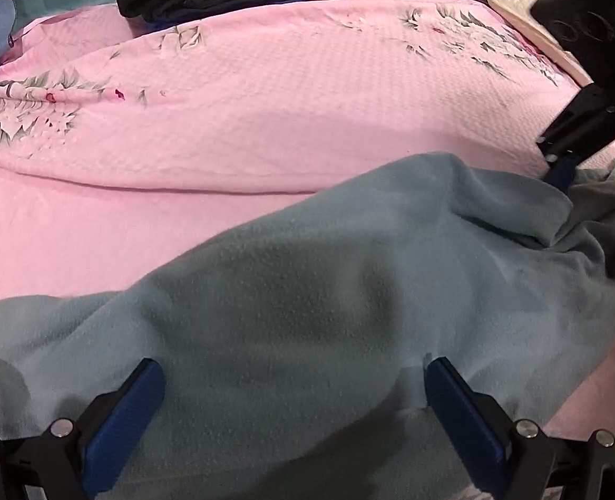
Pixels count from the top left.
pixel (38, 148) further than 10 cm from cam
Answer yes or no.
Yes
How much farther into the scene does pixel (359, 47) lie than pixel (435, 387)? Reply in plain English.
Something like 17.8 cm.
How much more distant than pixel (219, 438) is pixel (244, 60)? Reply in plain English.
15.2 cm.
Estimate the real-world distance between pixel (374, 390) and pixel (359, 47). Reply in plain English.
About 30.3 cm.
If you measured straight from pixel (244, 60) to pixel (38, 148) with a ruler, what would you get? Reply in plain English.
About 18.8 cm, straight-line.
